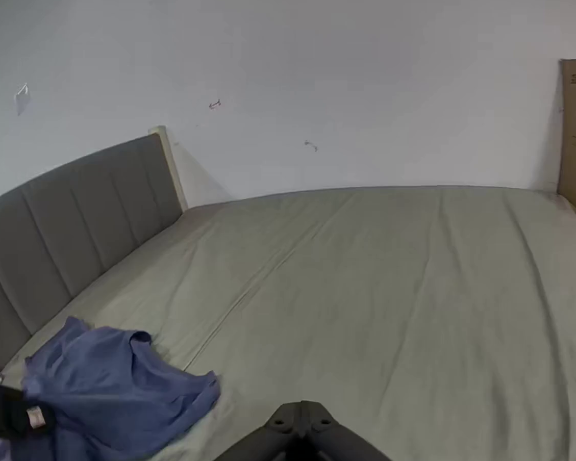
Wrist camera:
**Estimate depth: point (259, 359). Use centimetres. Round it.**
The camera is 35cm from point (259, 359).

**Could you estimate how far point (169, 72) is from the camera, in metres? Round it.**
About 1.01m.

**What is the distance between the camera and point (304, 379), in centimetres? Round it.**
The depth is 30cm.

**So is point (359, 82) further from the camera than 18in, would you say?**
Yes.

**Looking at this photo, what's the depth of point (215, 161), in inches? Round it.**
44in from the camera.

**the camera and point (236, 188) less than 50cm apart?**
No.

